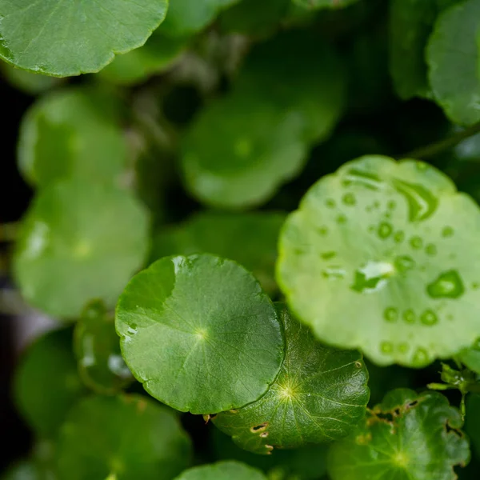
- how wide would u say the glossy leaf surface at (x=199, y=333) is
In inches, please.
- 1.3 inches.
